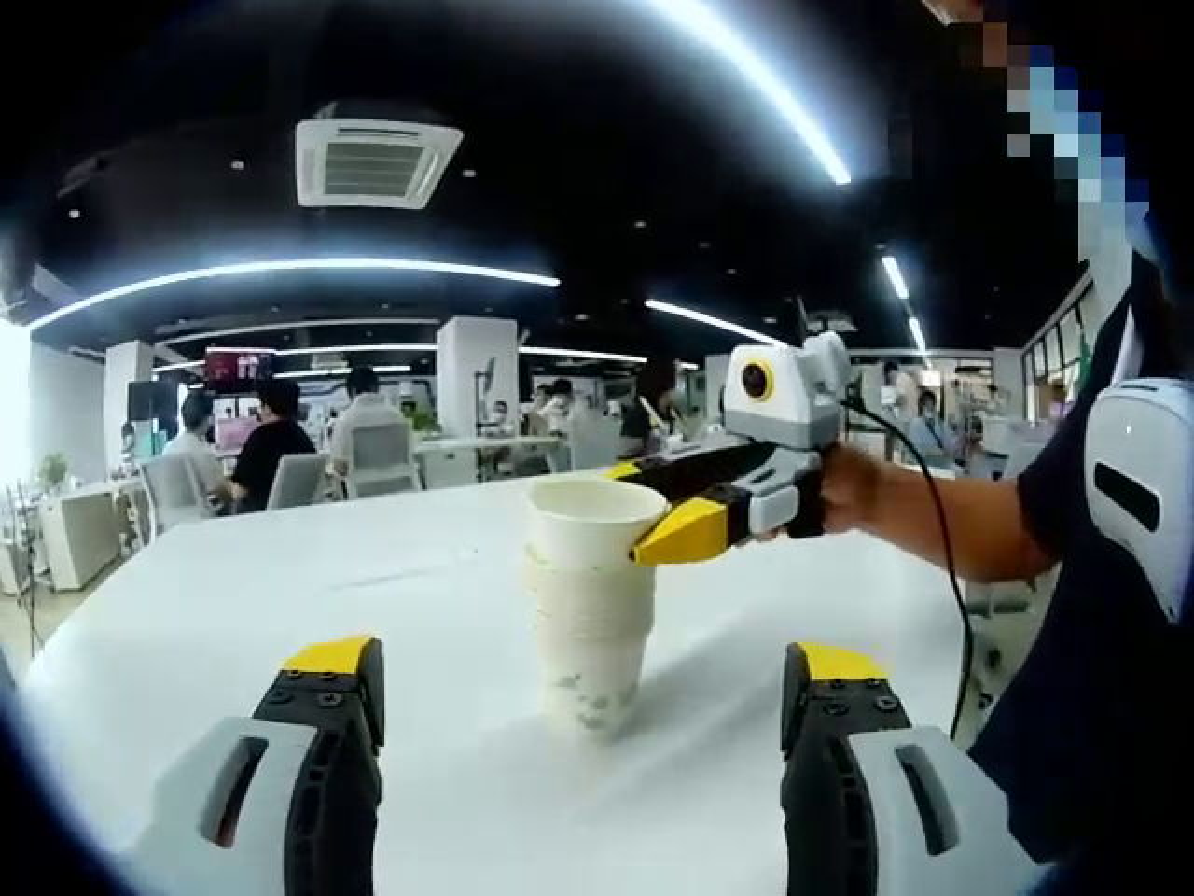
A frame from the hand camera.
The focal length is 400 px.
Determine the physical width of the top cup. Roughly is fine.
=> 6 centimetres
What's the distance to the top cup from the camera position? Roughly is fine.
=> 17 centimetres
